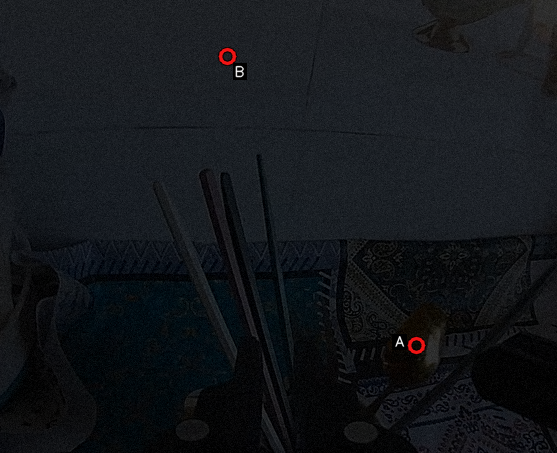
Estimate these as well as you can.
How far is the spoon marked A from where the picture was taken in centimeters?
20.7cm
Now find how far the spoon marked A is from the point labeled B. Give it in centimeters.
21.7cm
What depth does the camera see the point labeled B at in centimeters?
26.9cm
